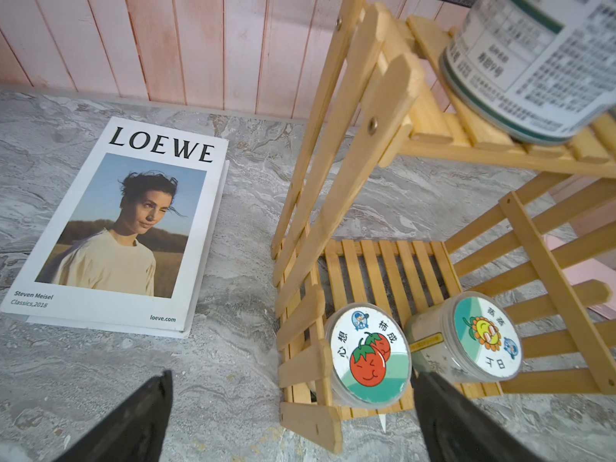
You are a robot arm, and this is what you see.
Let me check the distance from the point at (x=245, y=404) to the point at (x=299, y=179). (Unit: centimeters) 23.1 cm
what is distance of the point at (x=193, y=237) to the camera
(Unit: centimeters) 30.4 cm
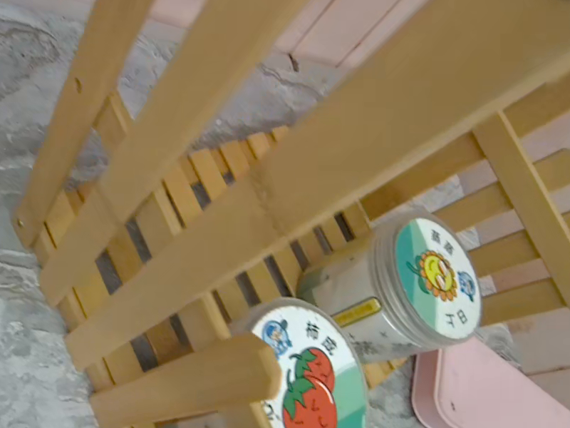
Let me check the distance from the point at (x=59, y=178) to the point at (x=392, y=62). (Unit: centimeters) 17.1 cm
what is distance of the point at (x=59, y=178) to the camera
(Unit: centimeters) 21.4 cm
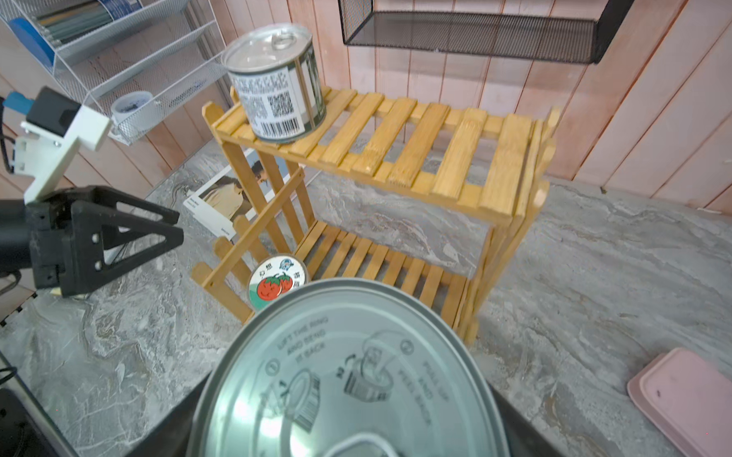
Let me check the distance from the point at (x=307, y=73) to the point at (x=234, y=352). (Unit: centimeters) 20.2 cm
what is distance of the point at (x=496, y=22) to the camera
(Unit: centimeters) 42.5 cm
